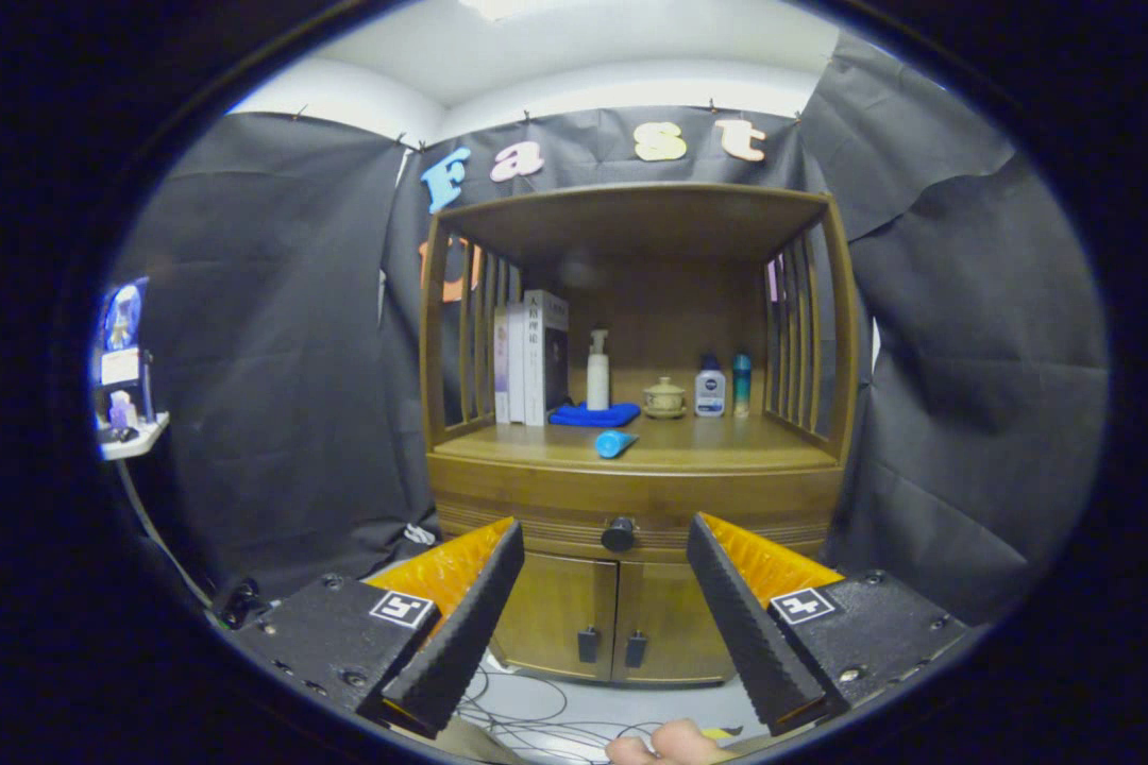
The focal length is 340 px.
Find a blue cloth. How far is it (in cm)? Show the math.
Location: (571, 415)
Opposite edges: (553, 414), (637, 415)
Size in the image = √((637 - 553)² + (415 - 414)²) = 84 px
Real size ≈ 15.4 cm
Distance = focal length · real size / size in the image = 340 · 15.4 / 84 = 62.3 cm
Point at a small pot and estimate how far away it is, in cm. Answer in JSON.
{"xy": [665, 407], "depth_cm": 64.4}
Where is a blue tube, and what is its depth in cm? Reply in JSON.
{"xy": [613, 439], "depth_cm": 42.3}
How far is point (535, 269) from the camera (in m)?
0.718
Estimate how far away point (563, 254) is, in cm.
62.1
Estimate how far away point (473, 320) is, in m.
0.585
